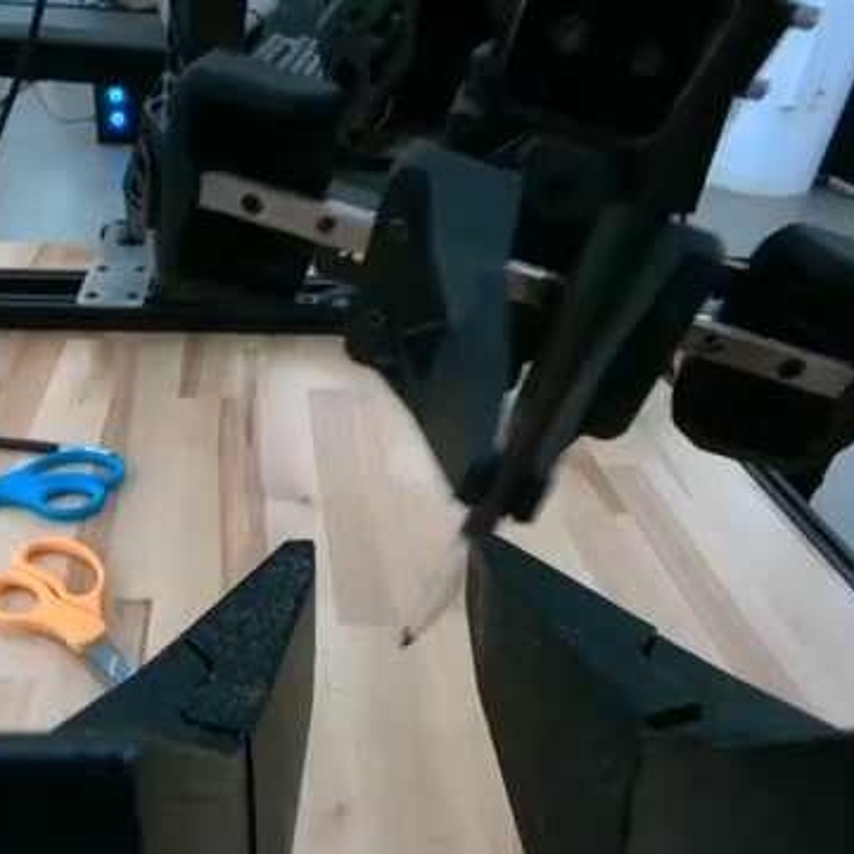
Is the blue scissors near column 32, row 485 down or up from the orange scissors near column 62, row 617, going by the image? up
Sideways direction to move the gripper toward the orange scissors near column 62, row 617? left
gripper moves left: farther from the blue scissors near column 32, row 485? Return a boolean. false
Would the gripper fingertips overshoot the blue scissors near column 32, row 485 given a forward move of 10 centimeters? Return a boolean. false
